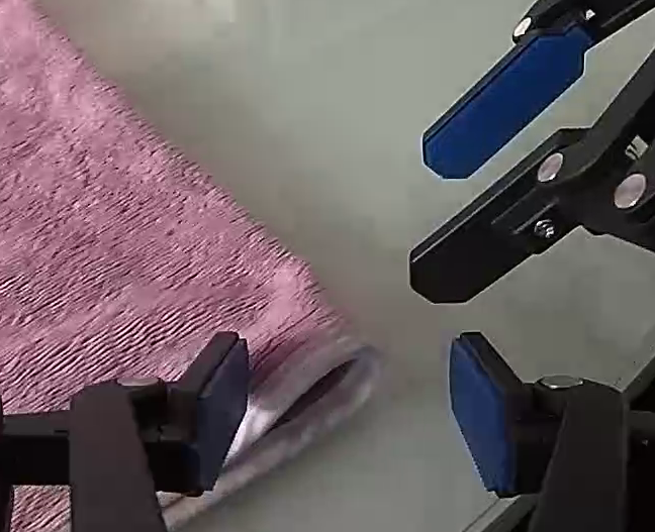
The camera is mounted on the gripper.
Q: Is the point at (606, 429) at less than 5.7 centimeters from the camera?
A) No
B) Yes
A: A) No
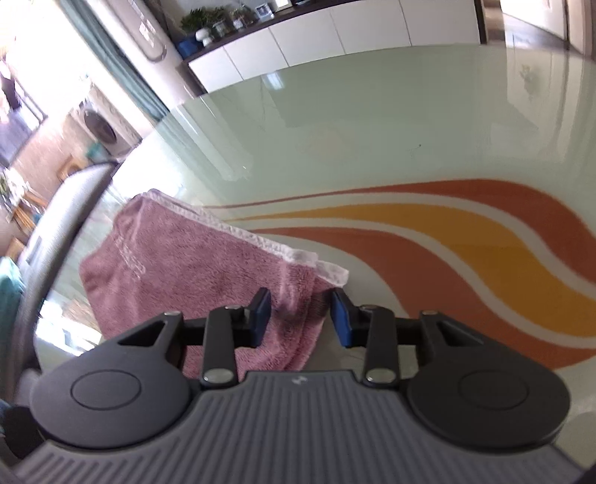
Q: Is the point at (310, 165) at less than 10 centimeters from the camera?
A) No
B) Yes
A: A) No
